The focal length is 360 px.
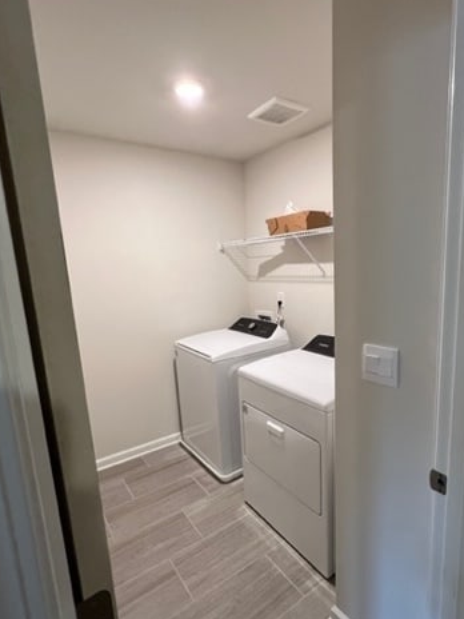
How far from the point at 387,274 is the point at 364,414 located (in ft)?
1.55

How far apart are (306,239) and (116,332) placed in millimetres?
1543

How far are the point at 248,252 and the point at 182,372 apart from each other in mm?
1169

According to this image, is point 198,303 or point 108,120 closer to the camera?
point 108,120

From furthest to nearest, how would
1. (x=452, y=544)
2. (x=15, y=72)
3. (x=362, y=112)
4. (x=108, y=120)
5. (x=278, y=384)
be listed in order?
(x=108, y=120) → (x=278, y=384) → (x=362, y=112) → (x=452, y=544) → (x=15, y=72)

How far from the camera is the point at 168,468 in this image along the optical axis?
106 inches

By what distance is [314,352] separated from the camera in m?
2.25

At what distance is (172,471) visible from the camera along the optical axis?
2.65 meters

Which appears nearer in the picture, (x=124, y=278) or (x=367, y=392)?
(x=367, y=392)

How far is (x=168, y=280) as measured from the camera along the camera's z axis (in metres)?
2.92

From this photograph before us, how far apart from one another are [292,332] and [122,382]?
135 centimetres

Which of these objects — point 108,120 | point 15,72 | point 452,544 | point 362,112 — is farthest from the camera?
point 108,120

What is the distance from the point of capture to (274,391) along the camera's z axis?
1.75m

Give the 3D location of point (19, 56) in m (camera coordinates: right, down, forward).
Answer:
(-0.18, -0.22, 0.34)

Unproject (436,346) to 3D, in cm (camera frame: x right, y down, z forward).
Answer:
(56, 10, 92)

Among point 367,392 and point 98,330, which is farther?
point 98,330

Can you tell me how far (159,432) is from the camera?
2.96 meters

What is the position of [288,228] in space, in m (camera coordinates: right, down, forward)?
(0.38, -0.52, 2.35)

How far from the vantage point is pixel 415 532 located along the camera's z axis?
1.04 meters

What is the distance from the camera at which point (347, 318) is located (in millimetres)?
1179

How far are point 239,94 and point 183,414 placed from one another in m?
2.25

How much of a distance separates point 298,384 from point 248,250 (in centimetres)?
171

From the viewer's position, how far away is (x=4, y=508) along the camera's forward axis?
0.30 m
